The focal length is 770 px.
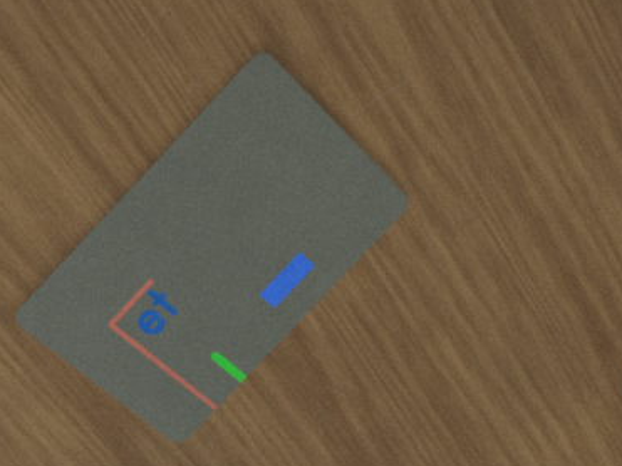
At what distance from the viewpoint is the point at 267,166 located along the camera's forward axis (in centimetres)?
18.2

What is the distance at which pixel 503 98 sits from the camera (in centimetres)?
19.5

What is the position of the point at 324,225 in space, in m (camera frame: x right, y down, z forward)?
(0.003, -0.002, 0.190)

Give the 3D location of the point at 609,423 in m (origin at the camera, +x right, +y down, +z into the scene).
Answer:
(0.087, 0.056, 0.229)

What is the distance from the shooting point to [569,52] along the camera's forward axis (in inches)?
7.76

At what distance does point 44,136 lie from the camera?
6.62 inches

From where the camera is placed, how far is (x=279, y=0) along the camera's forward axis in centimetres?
17.5

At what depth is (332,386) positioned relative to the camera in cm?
20.2

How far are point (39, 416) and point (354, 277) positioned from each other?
0.280 feet

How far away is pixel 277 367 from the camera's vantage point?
197 mm

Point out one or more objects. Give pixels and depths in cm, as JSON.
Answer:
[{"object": "card", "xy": [215, 252], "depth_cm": 18.4}]

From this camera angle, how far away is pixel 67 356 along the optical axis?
0.592 ft
